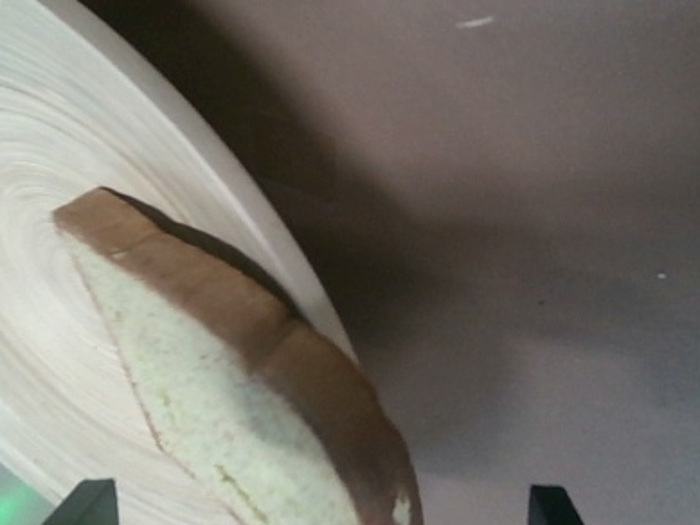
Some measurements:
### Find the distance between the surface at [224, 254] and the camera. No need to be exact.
20 centimetres

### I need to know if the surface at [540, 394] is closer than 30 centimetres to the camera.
yes

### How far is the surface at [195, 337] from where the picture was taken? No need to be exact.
19 centimetres

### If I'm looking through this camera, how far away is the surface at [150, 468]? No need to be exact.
33 centimetres

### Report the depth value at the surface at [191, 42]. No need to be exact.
20 centimetres

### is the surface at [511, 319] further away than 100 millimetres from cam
yes

